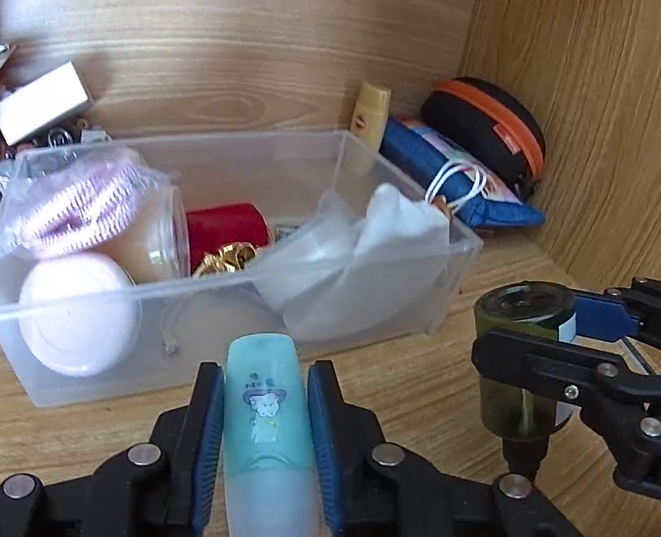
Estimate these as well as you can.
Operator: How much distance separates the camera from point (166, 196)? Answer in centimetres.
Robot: Around 21.5 centimetres
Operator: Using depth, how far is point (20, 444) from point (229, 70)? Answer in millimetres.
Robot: Around 357 millimetres
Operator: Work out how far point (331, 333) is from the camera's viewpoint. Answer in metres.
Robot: Around 0.234 metres
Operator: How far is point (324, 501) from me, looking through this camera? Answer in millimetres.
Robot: Around 79 millimetres
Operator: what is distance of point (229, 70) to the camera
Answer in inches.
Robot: Around 14.4 inches
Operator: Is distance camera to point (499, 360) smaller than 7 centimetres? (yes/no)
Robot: No
